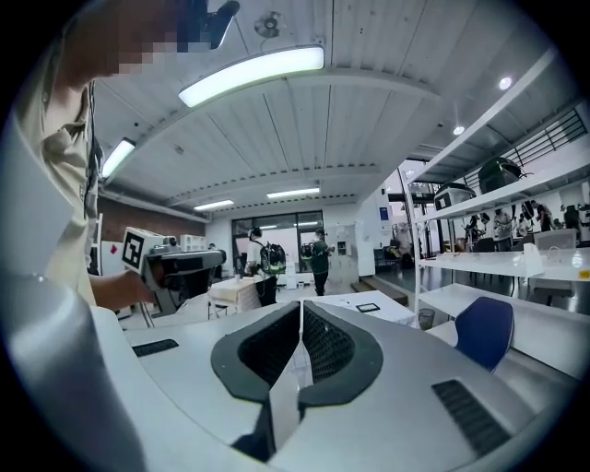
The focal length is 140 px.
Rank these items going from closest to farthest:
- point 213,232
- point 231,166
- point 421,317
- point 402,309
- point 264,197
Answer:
point 402,309, point 421,317, point 231,166, point 264,197, point 213,232

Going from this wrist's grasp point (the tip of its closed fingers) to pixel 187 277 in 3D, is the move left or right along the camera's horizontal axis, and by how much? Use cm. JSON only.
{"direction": "left", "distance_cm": 20.8}

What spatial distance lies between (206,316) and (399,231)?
594.4 cm

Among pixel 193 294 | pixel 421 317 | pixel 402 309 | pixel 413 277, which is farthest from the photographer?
pixel 413 277

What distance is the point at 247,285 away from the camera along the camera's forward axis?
6.013 feet

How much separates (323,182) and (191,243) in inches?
180.00

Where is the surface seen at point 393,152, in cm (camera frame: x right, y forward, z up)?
(166.5, 211.9, 153.0)

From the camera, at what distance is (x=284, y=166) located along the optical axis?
2652mm

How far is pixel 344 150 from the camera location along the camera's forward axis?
2246mm

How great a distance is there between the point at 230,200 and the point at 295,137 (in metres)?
2.255

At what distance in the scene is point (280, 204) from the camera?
4841 millimetres

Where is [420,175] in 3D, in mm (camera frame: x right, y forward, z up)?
(1125, 1049, 567)

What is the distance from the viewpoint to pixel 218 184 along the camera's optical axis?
2.954m

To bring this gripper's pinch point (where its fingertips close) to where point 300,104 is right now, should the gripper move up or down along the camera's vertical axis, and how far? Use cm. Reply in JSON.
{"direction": "up", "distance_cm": 160.1}

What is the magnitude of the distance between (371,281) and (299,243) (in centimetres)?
260.6

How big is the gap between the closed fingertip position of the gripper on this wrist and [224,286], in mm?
2079

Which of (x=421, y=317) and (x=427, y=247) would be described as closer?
(x=421, y=317)

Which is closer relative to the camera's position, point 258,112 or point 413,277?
point 258,112

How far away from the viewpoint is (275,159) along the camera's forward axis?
2409 millimetres

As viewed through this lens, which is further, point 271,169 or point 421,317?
point 271,169

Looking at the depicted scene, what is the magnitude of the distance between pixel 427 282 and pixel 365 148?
3.127 meters

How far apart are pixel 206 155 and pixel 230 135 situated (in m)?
0.672

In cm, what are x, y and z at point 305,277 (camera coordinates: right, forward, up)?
(5.9, 446.0, -139.9)

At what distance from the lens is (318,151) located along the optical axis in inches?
89.02

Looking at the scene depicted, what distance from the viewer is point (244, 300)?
1.676 meters

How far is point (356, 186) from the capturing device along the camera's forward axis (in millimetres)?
3879

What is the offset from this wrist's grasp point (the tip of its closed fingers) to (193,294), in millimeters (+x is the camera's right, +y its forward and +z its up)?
(-212, 114, -66)
